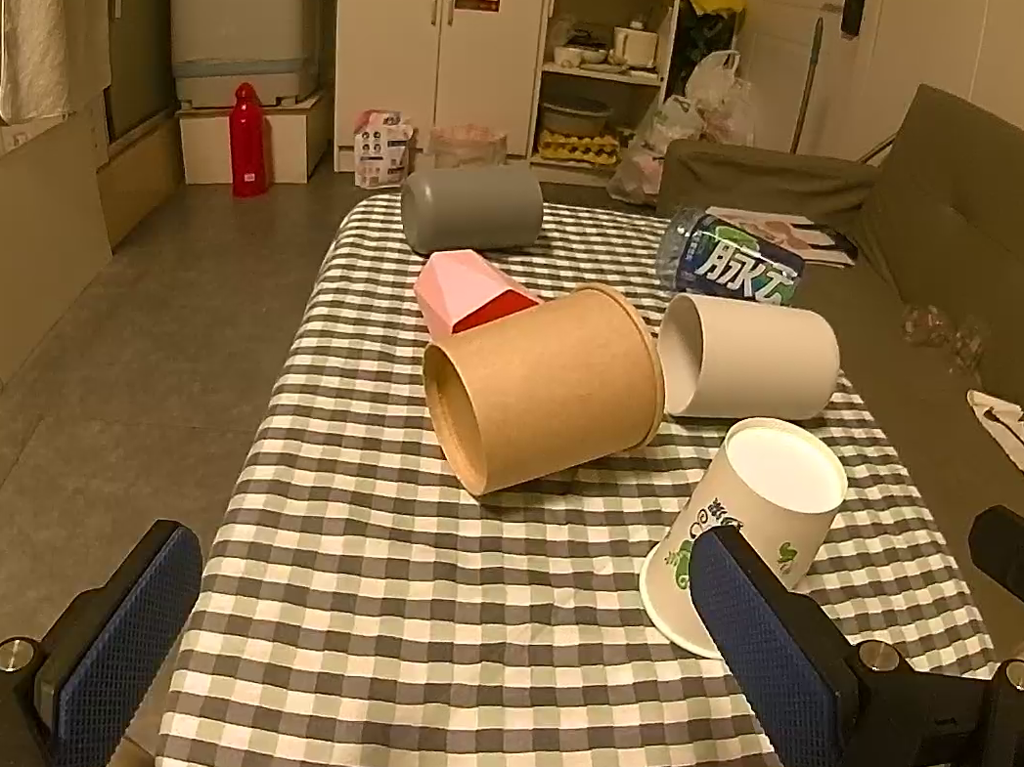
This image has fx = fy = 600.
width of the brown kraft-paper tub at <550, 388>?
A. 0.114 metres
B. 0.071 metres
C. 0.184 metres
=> B. 0.071 metres
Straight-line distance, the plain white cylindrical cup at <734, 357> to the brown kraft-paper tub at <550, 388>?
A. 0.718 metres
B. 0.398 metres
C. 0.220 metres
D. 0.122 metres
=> D. 0.122 metres
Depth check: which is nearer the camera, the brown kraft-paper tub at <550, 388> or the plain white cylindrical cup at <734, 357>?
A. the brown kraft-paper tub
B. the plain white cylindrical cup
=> A. the brown kraft-paper tub
